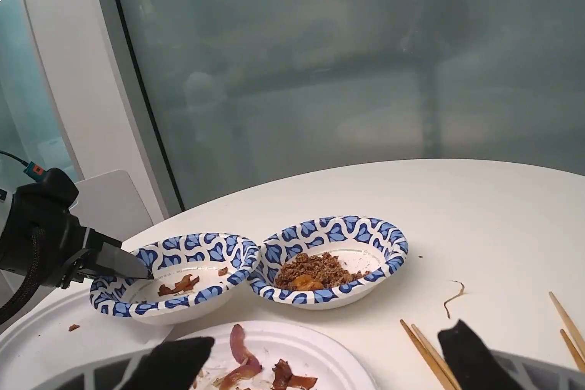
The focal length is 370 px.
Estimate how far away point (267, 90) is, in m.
0.987
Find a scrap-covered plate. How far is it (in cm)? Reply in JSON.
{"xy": [306, 351], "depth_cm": 30.9}
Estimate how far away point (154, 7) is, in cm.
100.9
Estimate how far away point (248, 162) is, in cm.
113.8
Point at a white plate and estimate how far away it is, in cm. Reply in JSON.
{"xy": [36, 349], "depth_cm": 40.6}
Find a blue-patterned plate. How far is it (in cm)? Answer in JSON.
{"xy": [200, 256], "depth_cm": 47.1}
